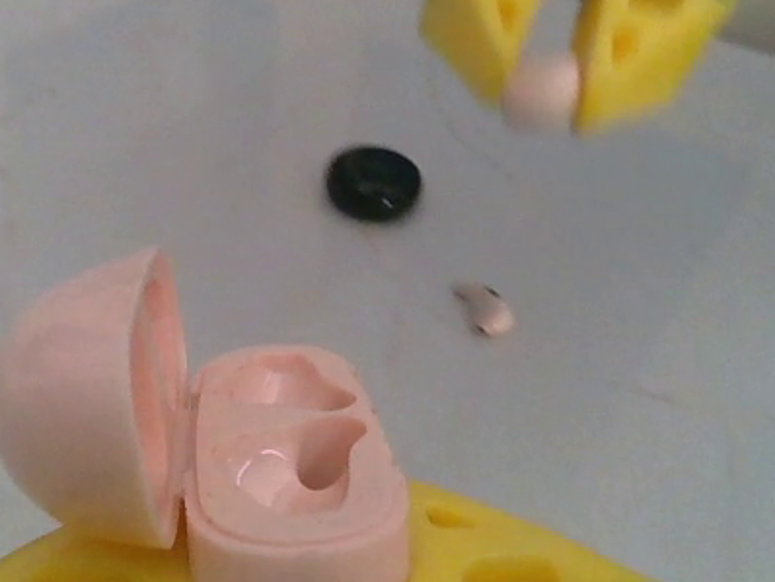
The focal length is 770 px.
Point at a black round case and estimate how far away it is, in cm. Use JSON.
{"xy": [370, 183], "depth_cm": 36.9}
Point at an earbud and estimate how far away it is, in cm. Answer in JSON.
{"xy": [542, 90], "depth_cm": 15.1}
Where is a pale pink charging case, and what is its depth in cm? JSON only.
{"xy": [285, 503], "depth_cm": 7.0}
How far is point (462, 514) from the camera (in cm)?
7.7
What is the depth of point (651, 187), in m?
0.426
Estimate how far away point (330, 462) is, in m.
0.076
